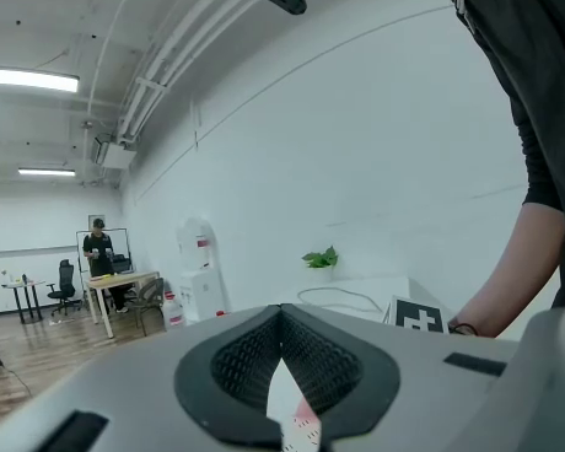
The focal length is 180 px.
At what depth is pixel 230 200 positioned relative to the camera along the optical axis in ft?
5.00

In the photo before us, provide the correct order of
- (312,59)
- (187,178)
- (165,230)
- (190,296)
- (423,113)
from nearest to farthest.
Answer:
(423,113) < (312,59) < (190,296) < (187,178) < (165,230)

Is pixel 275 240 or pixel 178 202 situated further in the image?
pixel 178 202

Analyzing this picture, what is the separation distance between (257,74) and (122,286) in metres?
4.12

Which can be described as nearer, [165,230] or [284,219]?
[284,219]

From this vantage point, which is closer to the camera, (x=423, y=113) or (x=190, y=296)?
(x=423, y=113)

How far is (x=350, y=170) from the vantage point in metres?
0.98

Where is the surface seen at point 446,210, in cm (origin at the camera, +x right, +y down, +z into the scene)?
(78.6, -6.6, 73.0)

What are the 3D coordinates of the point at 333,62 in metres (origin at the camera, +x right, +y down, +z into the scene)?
(0.345, -1.072, 0.954)

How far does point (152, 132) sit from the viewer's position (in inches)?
102.68

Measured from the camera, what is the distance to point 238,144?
1.44m

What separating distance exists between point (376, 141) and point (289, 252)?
0.85m

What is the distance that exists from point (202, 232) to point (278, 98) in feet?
4.26

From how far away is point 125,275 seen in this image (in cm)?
244.0

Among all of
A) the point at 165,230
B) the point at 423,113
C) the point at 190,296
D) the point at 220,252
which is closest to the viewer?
the point at 423,113

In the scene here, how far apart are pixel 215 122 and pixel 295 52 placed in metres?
0.97

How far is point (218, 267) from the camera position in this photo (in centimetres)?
167.3

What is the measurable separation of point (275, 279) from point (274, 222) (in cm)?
40.5

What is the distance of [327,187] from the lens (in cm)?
106.0

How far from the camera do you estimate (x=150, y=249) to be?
2769 mm

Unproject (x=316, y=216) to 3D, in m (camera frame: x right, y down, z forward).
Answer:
(0.204, -0.055, 1.110)

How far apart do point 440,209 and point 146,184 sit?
12.288 feet

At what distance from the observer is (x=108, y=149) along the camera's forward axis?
228.6 centimetres
